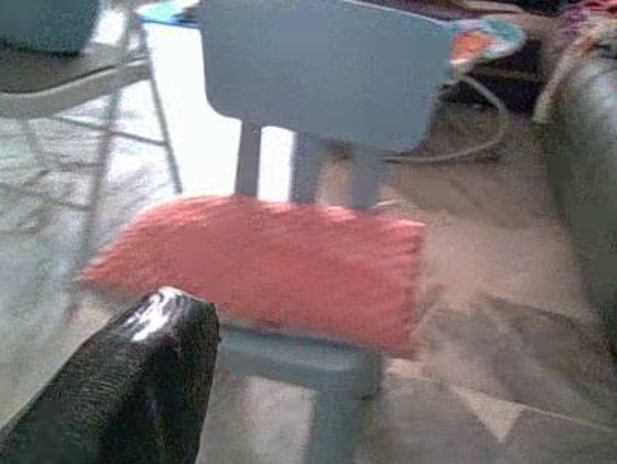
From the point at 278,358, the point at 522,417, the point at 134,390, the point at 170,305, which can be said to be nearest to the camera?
the point at 134,390

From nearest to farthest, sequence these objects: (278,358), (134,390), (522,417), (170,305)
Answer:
1. (134,390)
2. (170,305)
3. (278,358)
4. (522,417)

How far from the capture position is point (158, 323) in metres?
0.083

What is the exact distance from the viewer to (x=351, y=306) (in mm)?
741

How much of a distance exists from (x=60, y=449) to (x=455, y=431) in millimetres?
1001

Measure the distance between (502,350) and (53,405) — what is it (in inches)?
46.01

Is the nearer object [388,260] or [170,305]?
[170,305]

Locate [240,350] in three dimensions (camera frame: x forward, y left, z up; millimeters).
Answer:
(751, 81, -144)

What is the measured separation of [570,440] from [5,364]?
3.108 ft

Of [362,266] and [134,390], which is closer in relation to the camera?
[134,390]

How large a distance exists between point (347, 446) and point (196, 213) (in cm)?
37.5

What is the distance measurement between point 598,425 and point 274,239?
64.8 centimetres

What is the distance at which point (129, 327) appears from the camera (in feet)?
0.271

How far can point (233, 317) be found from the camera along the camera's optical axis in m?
0.747

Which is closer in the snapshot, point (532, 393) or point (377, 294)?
point (377, 294)

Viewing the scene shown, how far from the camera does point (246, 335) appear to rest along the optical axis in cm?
75.8

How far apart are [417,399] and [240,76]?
1.945 ft

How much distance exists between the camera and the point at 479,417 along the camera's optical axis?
100.4cm

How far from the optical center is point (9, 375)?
1.047m

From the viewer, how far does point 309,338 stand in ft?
2.436

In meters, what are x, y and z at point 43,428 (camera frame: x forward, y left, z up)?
(0.064, 0.027, -0.020)

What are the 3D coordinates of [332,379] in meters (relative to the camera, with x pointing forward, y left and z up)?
(0.734, -0.028, -0.177)

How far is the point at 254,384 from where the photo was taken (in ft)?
3.449
